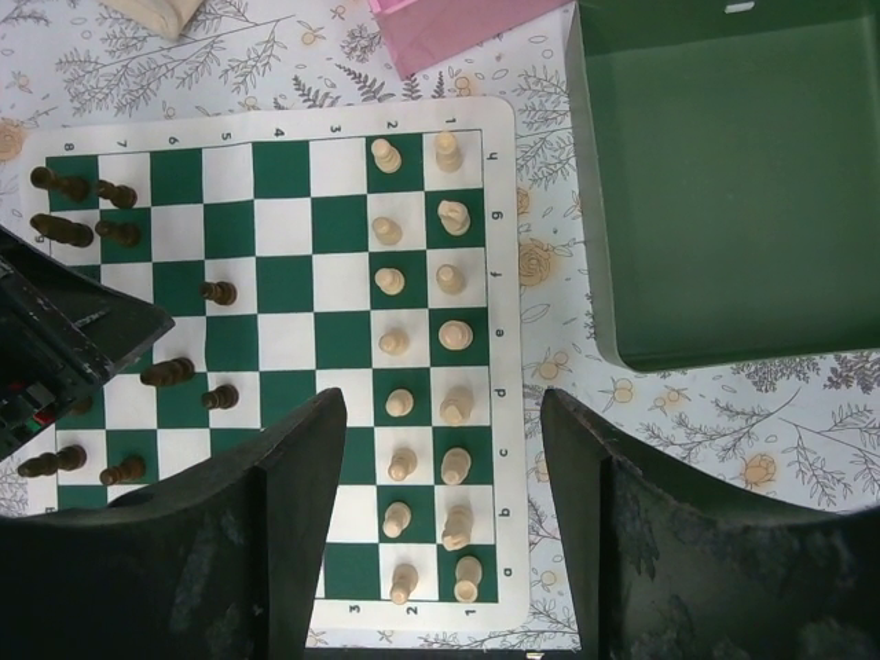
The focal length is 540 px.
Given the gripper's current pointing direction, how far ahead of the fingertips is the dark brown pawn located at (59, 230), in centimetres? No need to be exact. Along the gripper's pointing direction, the dark brown pawn located at (59, 230) lies ahead of the fingertips by 19 cm.
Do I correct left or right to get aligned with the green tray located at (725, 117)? Measured against the claw, the green tray located at (725, 117) lies right.
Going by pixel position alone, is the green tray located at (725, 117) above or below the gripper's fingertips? The green tray located at (725, 117) appears above the gripper's fingertips in the photo.
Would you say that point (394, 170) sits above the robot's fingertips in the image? Yes.
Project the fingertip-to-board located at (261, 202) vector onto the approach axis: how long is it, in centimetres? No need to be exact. Moving straight along its axis, the tool tip reaches the level of the board located at (261, 202) after 21 cm.
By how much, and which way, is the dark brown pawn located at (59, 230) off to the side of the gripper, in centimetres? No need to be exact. The sideways correction needed to align the end effector with the dark brown pawn located at (59, 230) is 24 cm to the left.
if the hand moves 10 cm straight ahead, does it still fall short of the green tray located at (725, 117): yes
